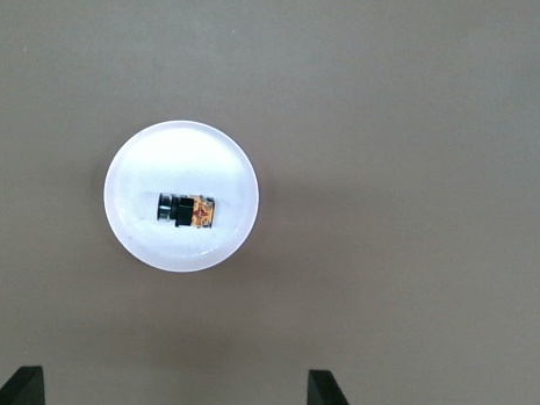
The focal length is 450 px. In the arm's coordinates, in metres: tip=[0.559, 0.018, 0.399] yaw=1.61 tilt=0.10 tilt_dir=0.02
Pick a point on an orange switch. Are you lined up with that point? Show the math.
Orange switch: pixel (185, 210)
Going straight down, the gripper lands at: (197, 199)
Error right in the picture ≈ -0.014 m
Error up in the picture ≈ -0.011 m
Picture right, in the arm's axes = (cos(yaw), sin(yaw)) = (cos(1.61), sin(1.61)) = (-0.039, 0.999)
Picture up, in the arm's axes = (-sin(yaw), cos(yaw)) = (-0.999, -0.039)
Move = error right · picture right + error up · picture up = -0.014 · (-0.039, 0.999) + (-0.011) · (-0.999, -0.039) = (0.012, -0.014) m
Goal = tip + move = (0.559, 0.018) + (0.012, -0.014) = (0.571, 0.004) m
Distance to move = √(0.012² + (-0.014)²) = 0.018 m
Lined up (within 0.02 m)? 0.018 < 0.02, so yes
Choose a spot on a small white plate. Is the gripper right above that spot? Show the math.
Small white plate: pixel (138, 238)
Going straight down, the gripper lands at: (197, 199)
Error right in the picture ≈ -0.074 m
Error up in the picture ≈ -0.051 m
Picture right, in the arm's axes = (cos(yaw), sin(yaw)) = (cos(1.61), sin(1.61)) = (-0.039, 0.999)
Picture up, in the arm's axes = (-sin(yaw), cos(yaw)) = (-0.999, -0.039)
Move = error right · picture right + error up · picture up = -0.074 · (-0.039, 0.999) + (-0.051) · (-0.999, -0.039) = (0.054, -0.072) m
Goal = tip + move = (0.559, 0.018) + (0.054, -0.072) = (0.613, -0.054) m
Distance to move = √(0.054² + (-0.072)²) = 0.090 m
Lined up (within 0.02 m)? 0.090 ≥ 0.02, so no
